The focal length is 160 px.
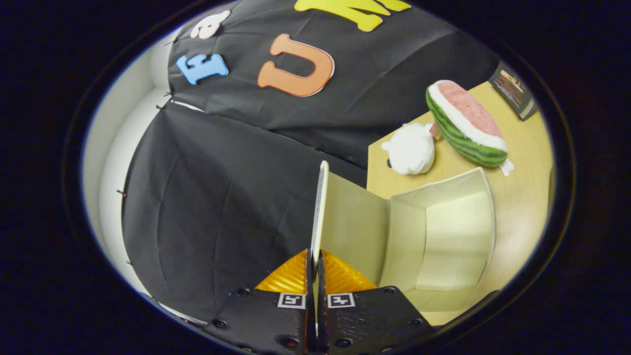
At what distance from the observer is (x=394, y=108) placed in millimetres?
562

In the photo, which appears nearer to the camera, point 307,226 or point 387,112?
point 387,112

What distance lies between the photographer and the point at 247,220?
2.589 ft

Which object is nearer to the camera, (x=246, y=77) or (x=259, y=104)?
(x=246, y=77)

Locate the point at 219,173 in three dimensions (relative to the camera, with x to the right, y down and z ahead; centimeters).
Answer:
(-56.6, -4.6, 76.7)

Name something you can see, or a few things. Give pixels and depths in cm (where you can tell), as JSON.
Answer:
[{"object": "white plush", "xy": [411, 147], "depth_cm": 37.3}, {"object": "pale yellow-tan desk", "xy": [522, 197]}, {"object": "storage box", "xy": [443, 236], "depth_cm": 26.5}, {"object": "green-striped watermelon slice toy", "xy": [466, 123]}]

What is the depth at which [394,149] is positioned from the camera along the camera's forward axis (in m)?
0.440

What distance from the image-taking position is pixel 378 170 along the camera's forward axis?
2.158ft

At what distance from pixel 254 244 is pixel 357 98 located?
99.2cm

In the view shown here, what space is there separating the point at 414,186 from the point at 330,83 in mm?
552

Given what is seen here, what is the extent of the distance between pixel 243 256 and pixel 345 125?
3.255 ft

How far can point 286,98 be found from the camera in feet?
2.162

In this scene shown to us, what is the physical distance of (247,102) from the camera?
0.710m

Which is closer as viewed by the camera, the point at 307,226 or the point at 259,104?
the point at 259,104

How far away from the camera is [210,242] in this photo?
2.223 ft

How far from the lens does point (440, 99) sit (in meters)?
0.246

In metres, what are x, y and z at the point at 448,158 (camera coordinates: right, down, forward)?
(0.378, -0.074, 0.349)

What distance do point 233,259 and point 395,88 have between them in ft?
4.116
